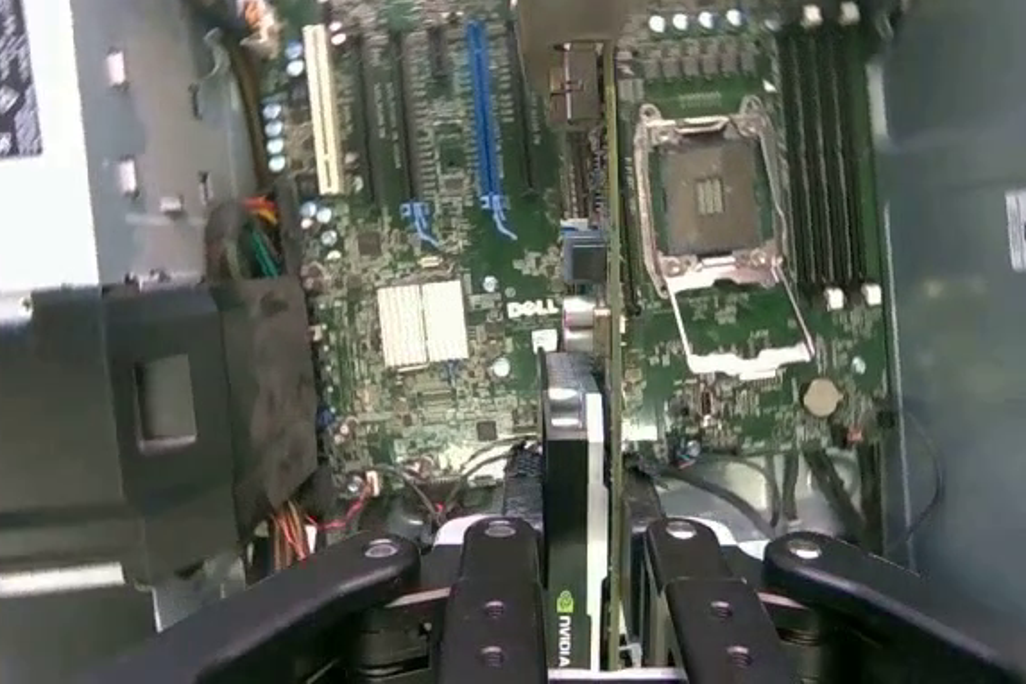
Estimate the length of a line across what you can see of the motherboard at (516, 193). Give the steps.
True span ~ 30.9 cm
Endpoints: (294, 221), (869, 150)
Span in the image = sqrt((869 - 294)**2 + (221 - 150)**2) = 579 px
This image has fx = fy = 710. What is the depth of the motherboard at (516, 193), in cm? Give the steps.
Distance from the camera = focal length * true span / span in the image = 710 * 30.9 / 579 = 37.9 cm
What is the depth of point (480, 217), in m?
0.37
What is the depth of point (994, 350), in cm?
29.1
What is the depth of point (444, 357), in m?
0.37
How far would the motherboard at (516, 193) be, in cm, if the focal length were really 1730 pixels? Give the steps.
Distance from the camera = focal length * true span / span in the image = 1730 * 30.9 / 579 = 92.3 cm
